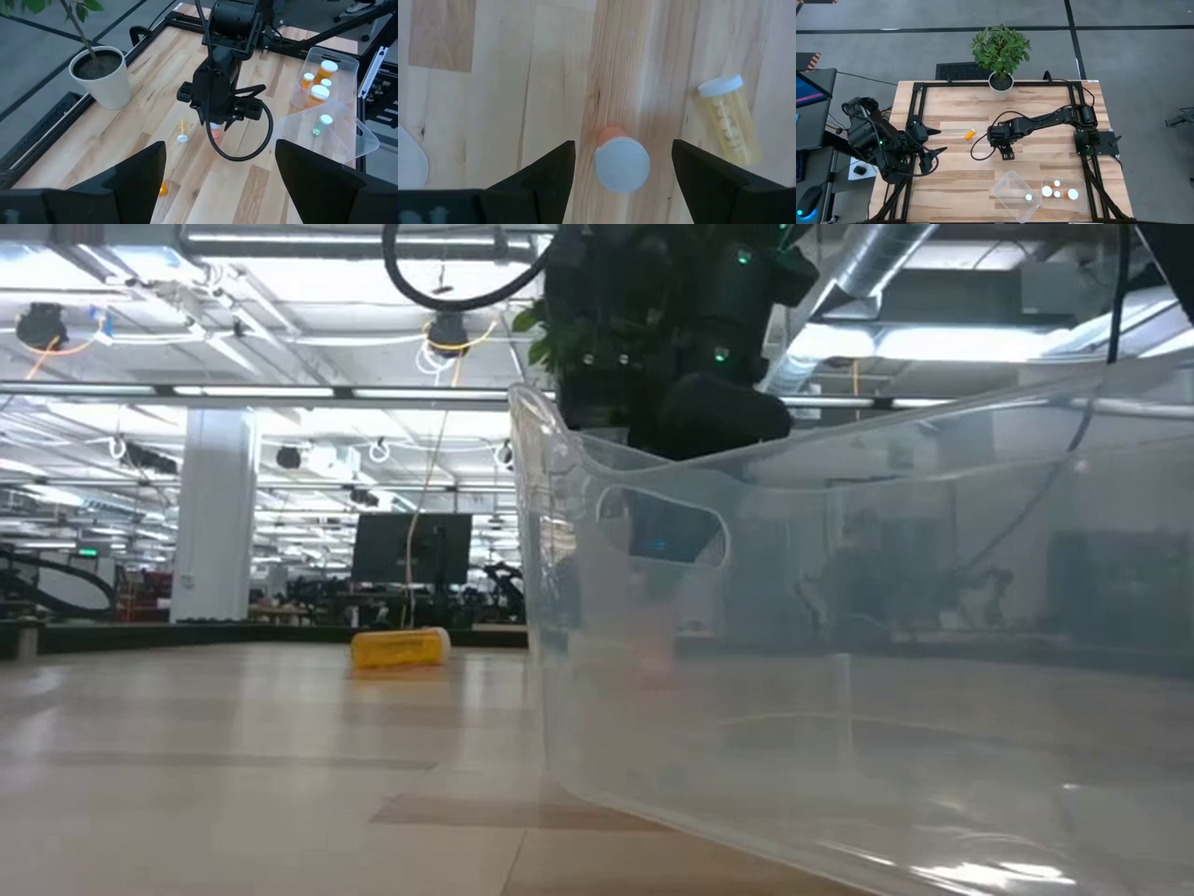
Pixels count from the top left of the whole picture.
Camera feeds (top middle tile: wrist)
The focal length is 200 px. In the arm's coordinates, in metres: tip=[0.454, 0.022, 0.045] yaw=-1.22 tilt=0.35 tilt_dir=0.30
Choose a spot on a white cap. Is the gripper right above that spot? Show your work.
White cap: at (621, 163)
Spot straight below the gripper: (620, 147)
Offset right in the image ≈ -0.001 m
Offset up in the image ≈ -0.005 m
Image right, in the arm's axes = (cos(yaw), sin(yaw)) = (cos(-1.22), sin(-1.22)) = (0.344, -0.939)
Image up, in the arm's axes = (-sin(yaw), cos(yaw)) = (0.939, 0.344)
Move = offset right · image right + offset up · image up = -0.001 · (0.344, -0.939) + (-0.005) · (0.939, 0.344) = (-0.005, -0.001) m
New position = tip + move = (0.454, 0.022) + (-0.005, -0.001) = (0.449, 0.021) m
Length of the move = √((-0.005)² + (-0.001)²) = 0.005 m
Lined up (within 0.02 m)? 0.005 < 0.02, so yes
